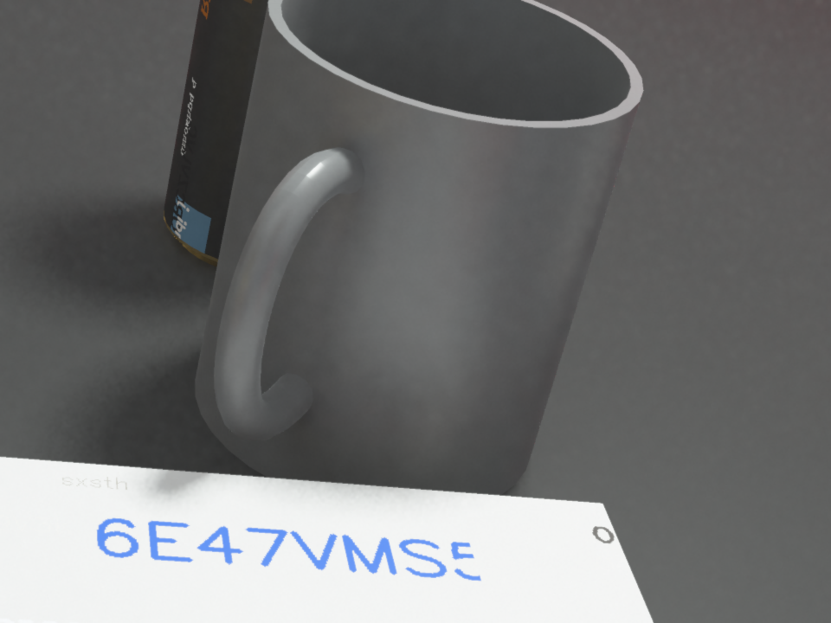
Distance of the spot at [337, 580] from the lens, in inches? That's 14.5 in.
In this picture, how far from the camera is the mug seen at [409, 238], in inches? Somewhere near 15.6 in.
Is the spot at [127, 496] further away from the camera than the spot at [469, 489]? no
Looking at this photo, what's the depth of the spot at [316, 365], in inches? About 16.4 in from the camera.
Give me the range from the camera to the spot at [563, 112]. In inches, please. 18.0 in or so.
